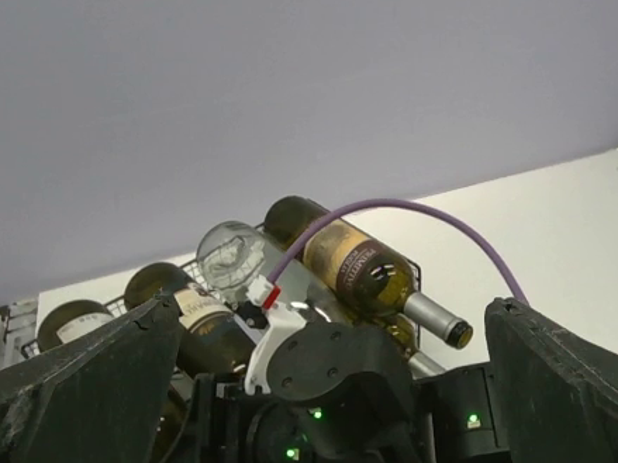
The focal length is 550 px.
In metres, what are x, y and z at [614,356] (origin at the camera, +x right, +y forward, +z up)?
(0.055, 0.093, -0.022)

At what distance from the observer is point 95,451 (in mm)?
104

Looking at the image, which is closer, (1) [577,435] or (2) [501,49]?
(1) [577,435]

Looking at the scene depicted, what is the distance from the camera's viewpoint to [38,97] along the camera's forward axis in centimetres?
72.5

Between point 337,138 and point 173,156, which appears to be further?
point 337,138

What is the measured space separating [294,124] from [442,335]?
1.460 feet

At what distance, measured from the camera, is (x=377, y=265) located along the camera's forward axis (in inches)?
22.82

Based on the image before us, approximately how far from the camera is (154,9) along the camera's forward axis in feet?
2.317

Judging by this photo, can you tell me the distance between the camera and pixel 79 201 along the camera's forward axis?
32.16 inches

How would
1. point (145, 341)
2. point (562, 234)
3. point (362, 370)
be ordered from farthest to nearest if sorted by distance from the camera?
point (562, 234) > point (362, 370) > point (145, 341)

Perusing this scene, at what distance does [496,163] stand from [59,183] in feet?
2.399

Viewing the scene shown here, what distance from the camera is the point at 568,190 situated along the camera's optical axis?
38.17 inches

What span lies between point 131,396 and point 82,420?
0.020 meters

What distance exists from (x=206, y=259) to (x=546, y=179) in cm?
69.0

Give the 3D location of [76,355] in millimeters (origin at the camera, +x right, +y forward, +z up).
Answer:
(-42, 103, -23)

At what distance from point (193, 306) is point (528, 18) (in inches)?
27.58

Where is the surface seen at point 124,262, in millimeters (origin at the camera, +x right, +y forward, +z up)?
(-288, 893, -49)

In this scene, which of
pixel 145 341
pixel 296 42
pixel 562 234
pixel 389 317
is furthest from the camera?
pixel 562 234

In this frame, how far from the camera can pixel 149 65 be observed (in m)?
0.742

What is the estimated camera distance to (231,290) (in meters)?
0.594

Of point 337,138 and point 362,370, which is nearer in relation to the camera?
point 362,370

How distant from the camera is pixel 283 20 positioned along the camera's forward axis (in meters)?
0.759

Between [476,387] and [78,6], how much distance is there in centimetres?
63.3
